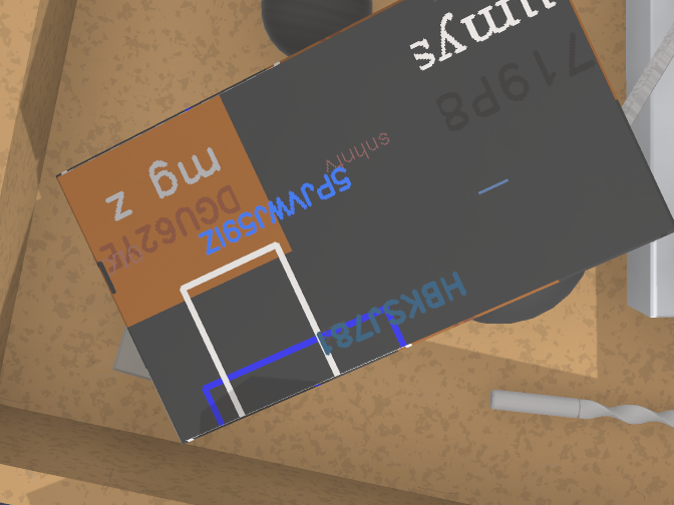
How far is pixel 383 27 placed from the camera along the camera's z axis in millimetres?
367

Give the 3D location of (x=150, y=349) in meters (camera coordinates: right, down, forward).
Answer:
(-0.057, 0.030, 0.394)

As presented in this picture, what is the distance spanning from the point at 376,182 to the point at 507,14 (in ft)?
0.196

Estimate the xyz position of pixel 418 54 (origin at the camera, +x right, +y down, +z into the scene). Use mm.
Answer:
(23, -56, 366)

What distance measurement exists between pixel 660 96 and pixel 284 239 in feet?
0.521

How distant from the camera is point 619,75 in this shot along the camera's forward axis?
0.488m

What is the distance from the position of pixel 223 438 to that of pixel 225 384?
110mm

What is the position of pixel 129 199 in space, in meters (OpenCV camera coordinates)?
(-0.063, -0.016, 0.389)

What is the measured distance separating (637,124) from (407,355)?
0.398ft

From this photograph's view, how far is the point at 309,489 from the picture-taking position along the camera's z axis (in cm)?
47.3

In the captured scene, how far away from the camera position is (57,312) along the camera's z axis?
0.487 meters

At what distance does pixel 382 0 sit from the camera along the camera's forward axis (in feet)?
1.577

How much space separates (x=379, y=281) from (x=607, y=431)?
0.552 ft

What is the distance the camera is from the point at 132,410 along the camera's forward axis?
49.2cm

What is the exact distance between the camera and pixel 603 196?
361mm

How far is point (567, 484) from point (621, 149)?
7.45 inches

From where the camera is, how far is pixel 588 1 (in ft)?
1.590

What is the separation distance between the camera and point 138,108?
480 millimetres
